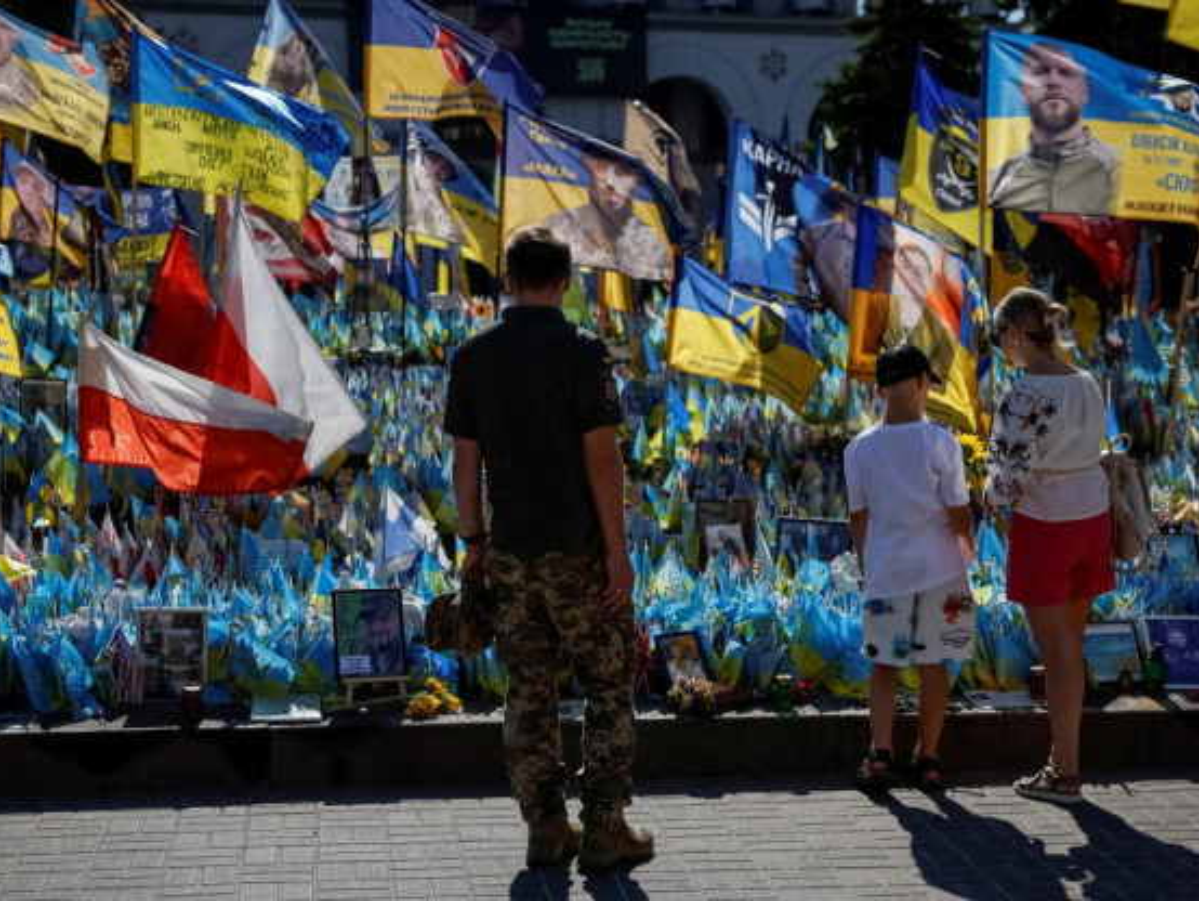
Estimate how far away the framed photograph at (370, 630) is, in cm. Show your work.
Edge pixels: (369, 588), (369, 680)
True span ≈ 32.1 cm
Span in the image = 680 − 588 = 92 px
Focal length ≈ 1800 px
Depth = focal length × true span / span in the image = 1800 × 32.1 / 92 = 628.0 cm
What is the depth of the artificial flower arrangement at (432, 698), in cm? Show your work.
Edge pixels: (404, 705), (462, 705)
True span ≈ 19.6 cm
Span in the image = 462 − 404 = 58 px
Depth = focal length × true span / span in the image = 1800 × 19.6 / 58 = 608.3 cm
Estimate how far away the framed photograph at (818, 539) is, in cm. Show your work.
Edge pixels: (775, 541), (852, 541)
True span ≈ 35.1 cm
Span in the image = 852 − 775 = 77 px
Depth = focal length × true span / span in the image = 1800 × 35.1 / 77 = 820.5 cm
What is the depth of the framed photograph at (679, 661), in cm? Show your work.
Edge pixels: (655, 658), (706, 658)
True span ≈ 18.3 cm
Span in the image = 706 − 655 = 51 px
Depth = focal length × true span / span in the image = 1800 × 18.3 / 51 = 645.9 cm
